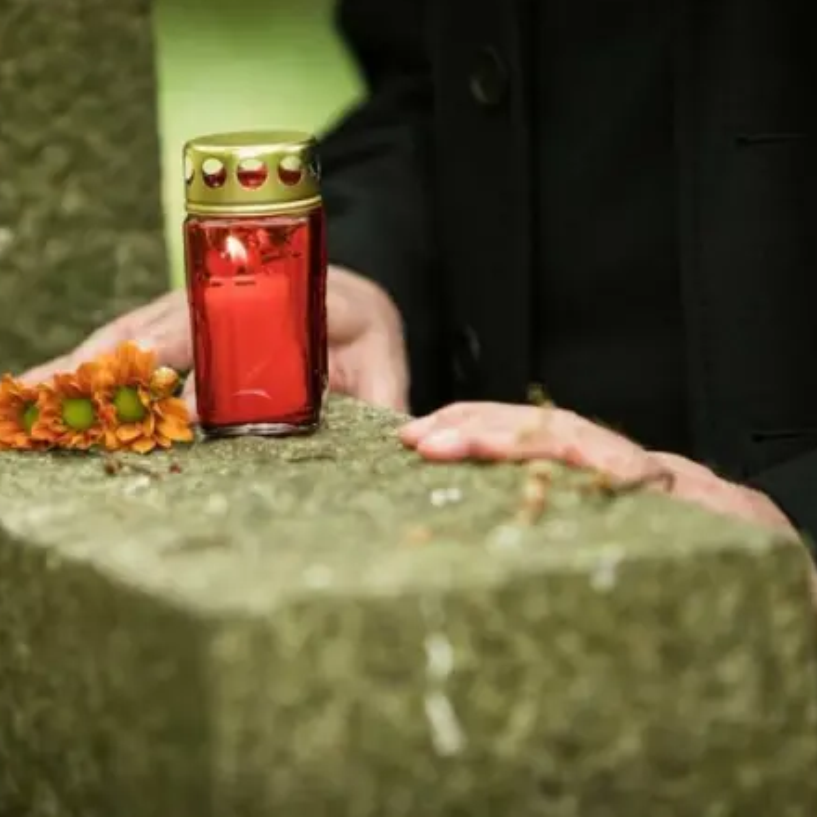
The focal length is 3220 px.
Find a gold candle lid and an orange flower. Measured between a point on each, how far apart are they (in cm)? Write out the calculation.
Gold candle lid: pixel (251, 173), depth ≈ 134.4 cm
Orange flower: pixel (142, 403), depth ≈ 137.1 cm
Gap in the image plane ≈ 10.8 cm
Depth gap = 137.1 - 134.4 = 2.7 cm
Total distance = √(gap in the image plane² + depth gap²) = √(10.8² + 2.7²) = 11.1 cm
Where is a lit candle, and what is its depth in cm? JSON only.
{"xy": [257, 281], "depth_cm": 137.0}
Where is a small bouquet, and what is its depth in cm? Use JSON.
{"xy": [90, 407], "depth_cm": 136.7}
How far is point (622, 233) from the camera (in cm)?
164.8
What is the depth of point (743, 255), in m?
1.557
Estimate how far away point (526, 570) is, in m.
1.145
